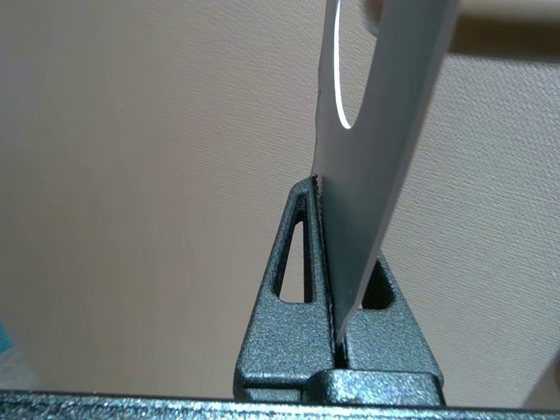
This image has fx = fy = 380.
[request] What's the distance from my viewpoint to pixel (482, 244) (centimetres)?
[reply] 16.1 cm
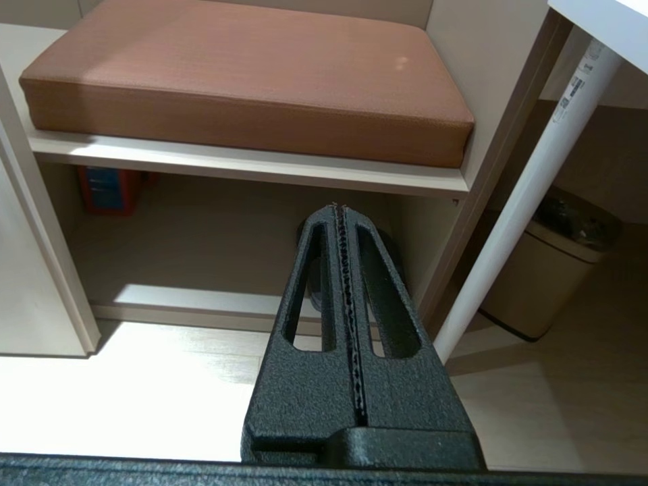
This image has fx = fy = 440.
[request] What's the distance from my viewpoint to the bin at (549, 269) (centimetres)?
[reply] 91.2 cm
